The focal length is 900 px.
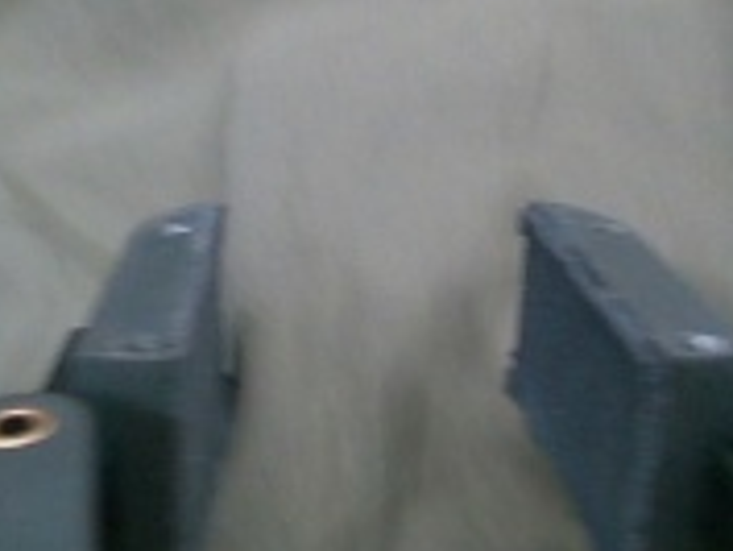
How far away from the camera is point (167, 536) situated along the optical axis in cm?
7.4

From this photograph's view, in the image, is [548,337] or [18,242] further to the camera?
[18,242]

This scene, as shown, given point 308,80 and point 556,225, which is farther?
point 308,80

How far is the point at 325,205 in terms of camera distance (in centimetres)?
18.1

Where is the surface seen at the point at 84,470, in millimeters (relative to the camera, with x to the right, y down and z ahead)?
(-20, 14, 63)

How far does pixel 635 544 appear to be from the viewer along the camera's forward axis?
0.079 m

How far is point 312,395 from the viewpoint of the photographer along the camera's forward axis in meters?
0.155

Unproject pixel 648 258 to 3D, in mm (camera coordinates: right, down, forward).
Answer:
(28, -2, 93)

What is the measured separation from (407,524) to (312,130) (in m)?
0.089

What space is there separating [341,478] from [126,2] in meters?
0.155

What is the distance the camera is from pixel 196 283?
0.085 meters

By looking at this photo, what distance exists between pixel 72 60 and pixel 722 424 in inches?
7.84

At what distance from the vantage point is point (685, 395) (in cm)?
7.5

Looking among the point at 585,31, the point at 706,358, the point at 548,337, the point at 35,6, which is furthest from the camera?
the point at 35,6

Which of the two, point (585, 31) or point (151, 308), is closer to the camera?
point (151, 308)

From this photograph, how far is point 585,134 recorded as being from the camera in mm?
187

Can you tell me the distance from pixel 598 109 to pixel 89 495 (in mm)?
153

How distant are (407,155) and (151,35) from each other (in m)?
0.087

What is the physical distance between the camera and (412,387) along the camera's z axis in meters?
0.155

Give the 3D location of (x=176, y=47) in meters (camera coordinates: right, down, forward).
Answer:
(-0.049, -0.059, 0.227)

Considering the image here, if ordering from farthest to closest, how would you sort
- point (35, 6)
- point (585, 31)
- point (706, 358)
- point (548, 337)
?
point (35, 6) → point (585, 31) → point (548, 337) → point (706, 358)

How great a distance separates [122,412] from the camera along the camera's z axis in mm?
72

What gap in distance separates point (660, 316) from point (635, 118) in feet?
0.382
